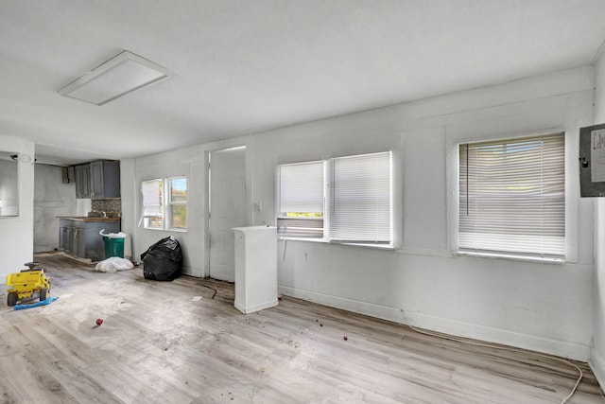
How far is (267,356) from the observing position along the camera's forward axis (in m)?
2.58

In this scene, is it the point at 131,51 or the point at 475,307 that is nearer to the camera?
the point at 131,51

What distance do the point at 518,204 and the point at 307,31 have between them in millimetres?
2458

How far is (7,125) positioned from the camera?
423 centimetres

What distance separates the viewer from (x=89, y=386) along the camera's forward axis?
2.15 metres

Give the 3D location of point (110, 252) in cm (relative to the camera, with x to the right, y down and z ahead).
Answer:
(-446, 116, 663)

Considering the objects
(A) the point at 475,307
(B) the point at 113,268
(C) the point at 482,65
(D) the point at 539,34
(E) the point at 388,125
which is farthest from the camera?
(B) the point at 113,268

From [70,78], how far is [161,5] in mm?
1597

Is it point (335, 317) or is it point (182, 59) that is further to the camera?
point (335, 317)

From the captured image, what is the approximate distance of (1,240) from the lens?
496 cm

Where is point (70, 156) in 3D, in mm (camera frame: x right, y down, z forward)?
(-5609, -1097, 6902)

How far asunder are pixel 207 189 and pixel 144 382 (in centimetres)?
365

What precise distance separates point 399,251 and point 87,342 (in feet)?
11.1

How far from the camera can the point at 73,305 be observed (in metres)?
3.89

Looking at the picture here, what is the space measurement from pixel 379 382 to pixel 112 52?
129 inches

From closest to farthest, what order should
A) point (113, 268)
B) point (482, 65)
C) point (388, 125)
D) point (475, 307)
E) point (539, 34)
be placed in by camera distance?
point (539, 34) < point (482, 65) < point (475, 307) < point (388, 125) < point (113, 268)

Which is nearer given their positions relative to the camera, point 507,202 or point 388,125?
point 507,202

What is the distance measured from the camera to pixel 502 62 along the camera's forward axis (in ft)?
7.80

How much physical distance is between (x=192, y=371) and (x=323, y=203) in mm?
2407

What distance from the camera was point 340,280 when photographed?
12.3ft

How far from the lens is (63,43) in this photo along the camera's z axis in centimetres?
207

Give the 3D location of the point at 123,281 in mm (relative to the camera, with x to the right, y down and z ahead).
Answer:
(-3205, 1421, 5109)

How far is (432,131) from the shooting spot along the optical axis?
311cm
